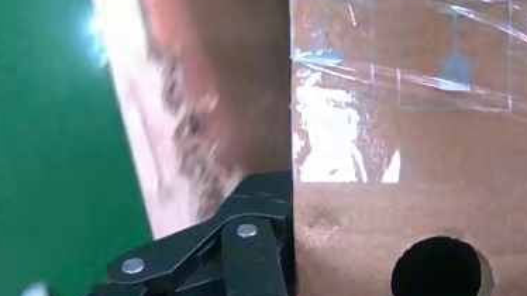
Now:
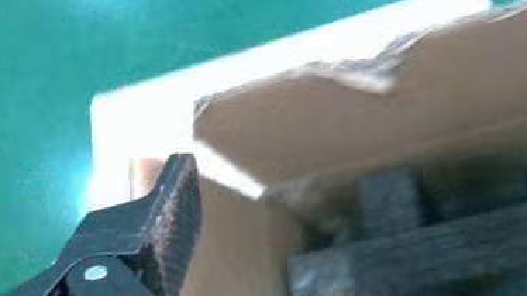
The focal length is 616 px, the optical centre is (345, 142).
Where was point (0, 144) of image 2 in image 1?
[9, 25]
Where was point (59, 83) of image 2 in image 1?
out of view
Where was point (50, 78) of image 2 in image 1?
out of view
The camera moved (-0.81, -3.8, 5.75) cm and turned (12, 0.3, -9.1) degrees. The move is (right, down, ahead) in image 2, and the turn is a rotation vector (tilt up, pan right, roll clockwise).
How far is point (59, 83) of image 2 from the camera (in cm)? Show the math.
Same point in image 1: out of view, so can't triangulate
Depth ≈ 50.8 cm
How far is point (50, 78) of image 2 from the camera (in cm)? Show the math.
Same point in image 1: out of view, so can't triangulate
Depth ≈ 51.1 cm
